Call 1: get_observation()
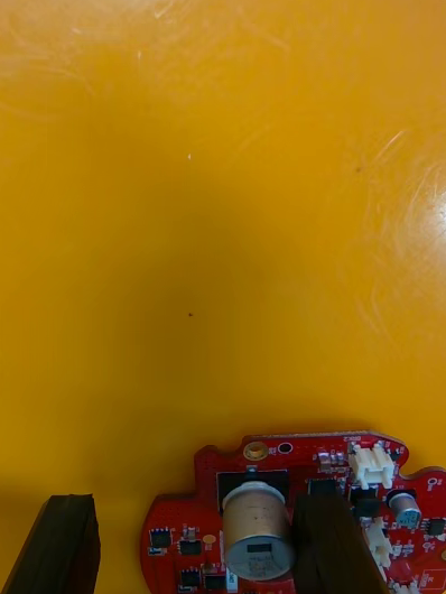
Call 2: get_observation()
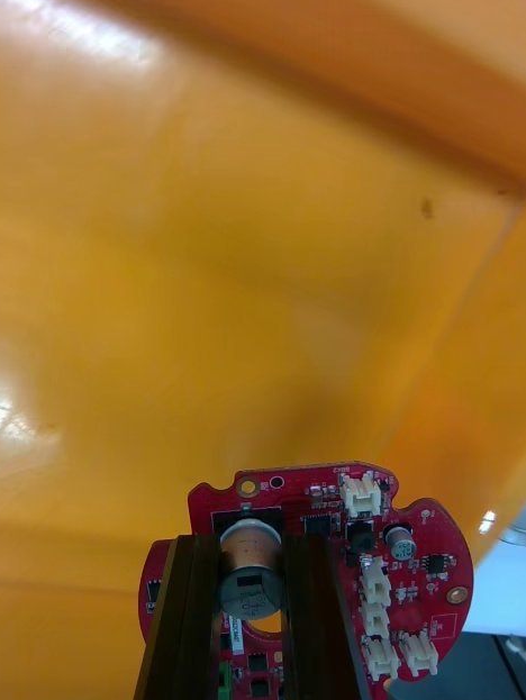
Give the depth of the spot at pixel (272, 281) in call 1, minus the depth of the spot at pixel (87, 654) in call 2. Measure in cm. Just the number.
-12.7
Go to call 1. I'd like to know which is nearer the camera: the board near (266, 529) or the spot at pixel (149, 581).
board near (266, 529)
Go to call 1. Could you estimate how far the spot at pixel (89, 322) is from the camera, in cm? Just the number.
9.0
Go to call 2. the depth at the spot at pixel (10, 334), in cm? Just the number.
17.0
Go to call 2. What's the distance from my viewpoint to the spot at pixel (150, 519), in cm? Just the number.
22.6
